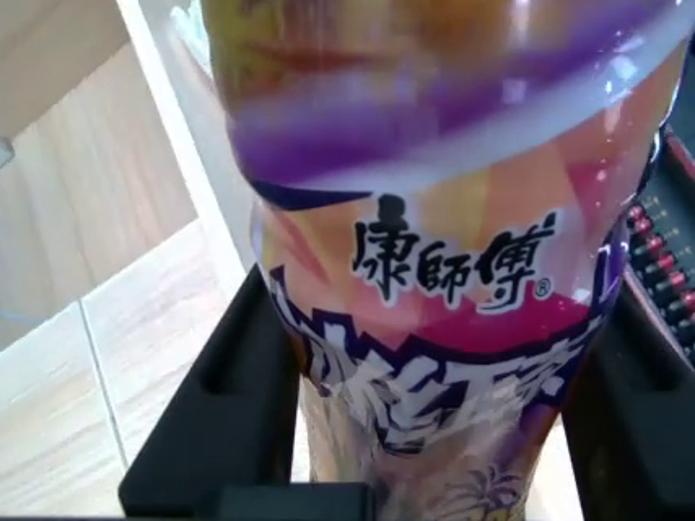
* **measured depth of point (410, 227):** 0.065 m.
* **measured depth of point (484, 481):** 0.096 m.
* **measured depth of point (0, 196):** 1.402 m.
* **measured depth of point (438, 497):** 0.097 m.
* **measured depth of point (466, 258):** 0.067 m.
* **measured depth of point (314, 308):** 0.079 m.
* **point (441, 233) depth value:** 0.065 m.
